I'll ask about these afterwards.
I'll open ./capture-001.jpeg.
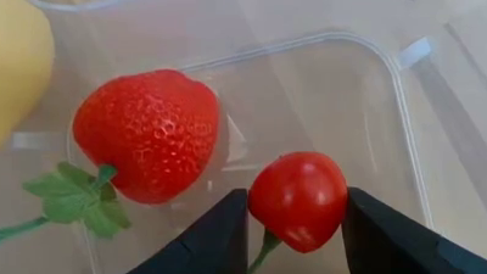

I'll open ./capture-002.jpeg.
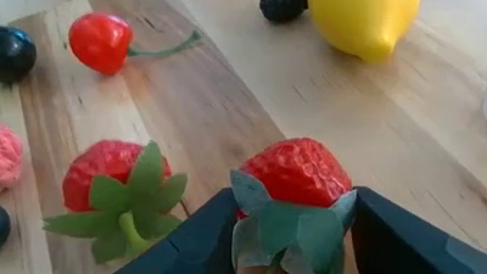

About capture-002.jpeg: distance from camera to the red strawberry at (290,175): 9.7 centimetres
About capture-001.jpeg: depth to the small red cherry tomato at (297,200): 9.5 centimetres
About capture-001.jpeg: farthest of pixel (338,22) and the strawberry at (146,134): pixel (338,22)
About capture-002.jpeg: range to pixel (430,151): 13.3 centimetres
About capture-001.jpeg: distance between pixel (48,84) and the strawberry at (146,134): 4.7 centimetres
